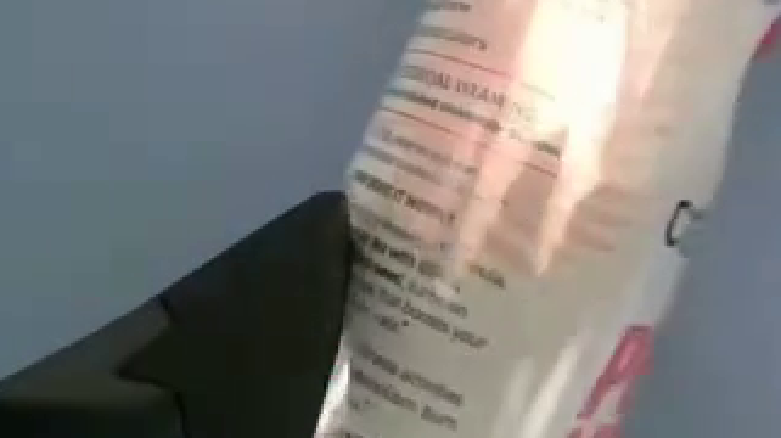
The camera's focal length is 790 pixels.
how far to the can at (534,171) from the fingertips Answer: Approximately 1.7 cm.
